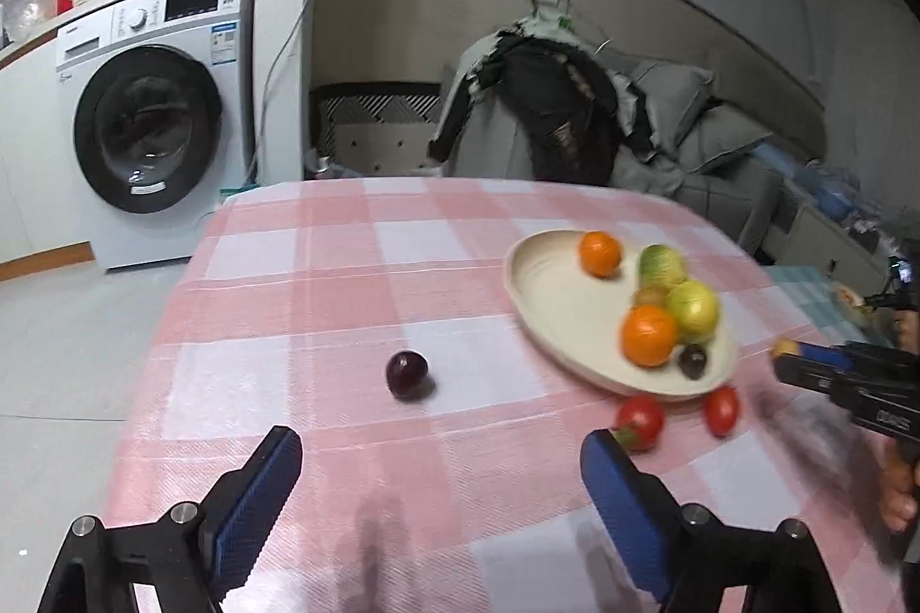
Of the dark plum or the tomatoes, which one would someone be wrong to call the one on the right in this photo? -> the dark plum
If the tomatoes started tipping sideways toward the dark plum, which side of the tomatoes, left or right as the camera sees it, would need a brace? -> left
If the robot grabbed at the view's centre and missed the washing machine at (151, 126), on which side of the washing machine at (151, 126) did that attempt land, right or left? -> right
